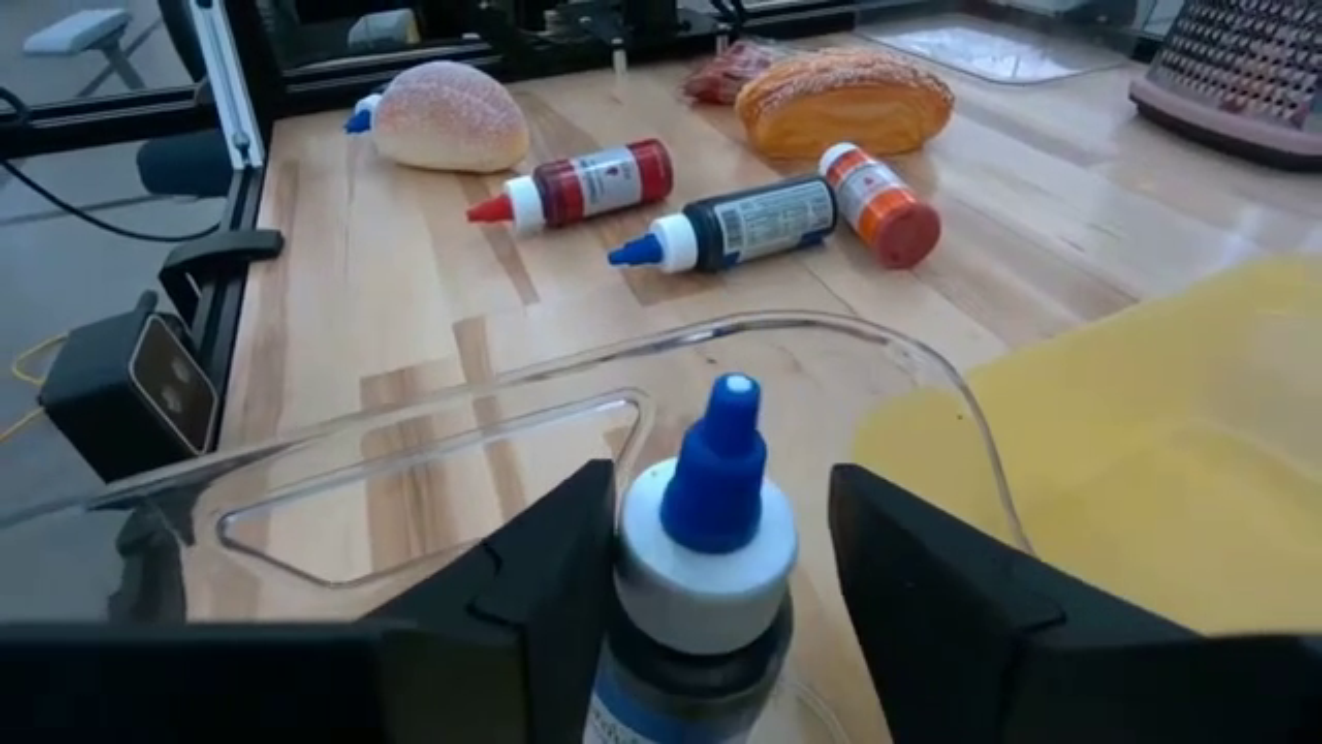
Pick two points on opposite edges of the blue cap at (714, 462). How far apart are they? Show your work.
True size ≈ 1.1 cm
Endpoints: (677, 460), (762, 466)
Size in the image = √((762 − 677)² + (466 − 460)²) = 85 px
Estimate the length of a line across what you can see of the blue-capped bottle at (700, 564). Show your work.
True size ≈ 2.3 cm
Endpoints: (619, 551), (786, 578)
Size in the image = √((786 − 619)² + (578 − 551)²) = 169 px
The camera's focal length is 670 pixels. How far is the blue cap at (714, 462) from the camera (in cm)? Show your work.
Depth = focal length × true size ÷ size in the image = 670 × 1.1 ÷ 85 = 8.7 cm
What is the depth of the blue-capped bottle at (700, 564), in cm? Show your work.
Depth = focal length × true size ÷ size in the image = 670 × 2.3 ÷ 169 = 9.1 cm
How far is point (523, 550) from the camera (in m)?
0.073
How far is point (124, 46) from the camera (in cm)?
155.8
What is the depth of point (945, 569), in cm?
7.1
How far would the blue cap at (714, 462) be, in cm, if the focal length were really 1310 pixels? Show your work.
Depth = focal length × true size ÷ size in the image = 1310 × 1.1 ÷ 85 = 17.0 cm
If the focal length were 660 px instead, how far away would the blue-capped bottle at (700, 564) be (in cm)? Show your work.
Depth = focal length × true size ÷ size in the image = 660 × 2.3 ÷ 169 = 9.0 cm
